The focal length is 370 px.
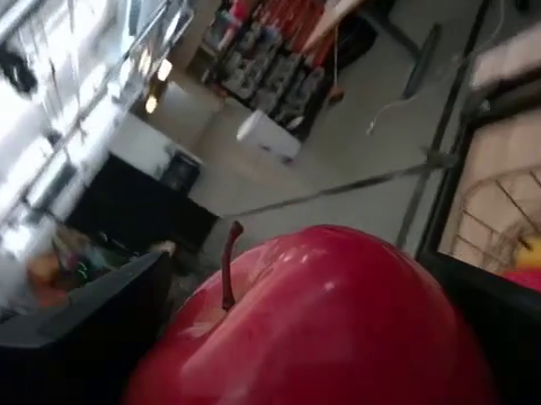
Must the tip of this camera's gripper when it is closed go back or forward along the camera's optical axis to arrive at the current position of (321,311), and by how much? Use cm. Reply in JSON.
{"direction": "back", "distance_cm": 4.7}

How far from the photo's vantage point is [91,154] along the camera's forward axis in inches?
197.03

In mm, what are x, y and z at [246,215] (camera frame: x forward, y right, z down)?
(4421, -293, 158)

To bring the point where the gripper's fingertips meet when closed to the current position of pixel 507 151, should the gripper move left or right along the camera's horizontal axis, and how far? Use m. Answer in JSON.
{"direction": "right", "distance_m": 0.320}

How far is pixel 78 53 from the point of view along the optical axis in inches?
184.21

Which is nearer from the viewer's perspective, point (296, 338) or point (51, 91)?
point (296, 338)

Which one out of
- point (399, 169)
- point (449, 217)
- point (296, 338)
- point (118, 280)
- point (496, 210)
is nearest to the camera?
point (296, 338)

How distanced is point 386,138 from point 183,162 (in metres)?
3.267

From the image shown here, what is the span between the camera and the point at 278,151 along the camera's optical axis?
4.068 metres

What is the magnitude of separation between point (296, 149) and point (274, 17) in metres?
1.503

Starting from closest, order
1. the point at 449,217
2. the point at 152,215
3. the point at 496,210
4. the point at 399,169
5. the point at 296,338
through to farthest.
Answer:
the point at 296,338, the point at 496,210, the point at 449,217, the point at 399,169, the point at 152,215

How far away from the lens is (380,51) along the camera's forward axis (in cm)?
362.3

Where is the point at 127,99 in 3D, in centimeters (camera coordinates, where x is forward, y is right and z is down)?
(517.4, -203.1, -146.8)

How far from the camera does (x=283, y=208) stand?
3.557 m

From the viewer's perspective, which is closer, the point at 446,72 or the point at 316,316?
the point at 316,316

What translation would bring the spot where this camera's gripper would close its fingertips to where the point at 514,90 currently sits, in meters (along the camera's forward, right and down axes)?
(0.433, 0.354, -0.187)

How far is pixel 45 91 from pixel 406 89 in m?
4.112

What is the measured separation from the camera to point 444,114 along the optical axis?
7.222 ft

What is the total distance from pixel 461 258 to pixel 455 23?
2.824 metres

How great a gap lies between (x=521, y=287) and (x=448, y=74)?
271.8cm

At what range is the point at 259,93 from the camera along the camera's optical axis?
4104 mm

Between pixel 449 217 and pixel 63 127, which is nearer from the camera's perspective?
pixel 449 217

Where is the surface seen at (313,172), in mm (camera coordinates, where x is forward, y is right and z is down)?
(3429, 406, -279)

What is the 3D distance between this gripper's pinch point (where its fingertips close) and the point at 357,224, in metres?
2.305

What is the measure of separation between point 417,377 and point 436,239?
1.645ft

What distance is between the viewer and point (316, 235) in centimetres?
7.9

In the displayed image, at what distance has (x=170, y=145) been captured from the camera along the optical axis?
5.150 meters
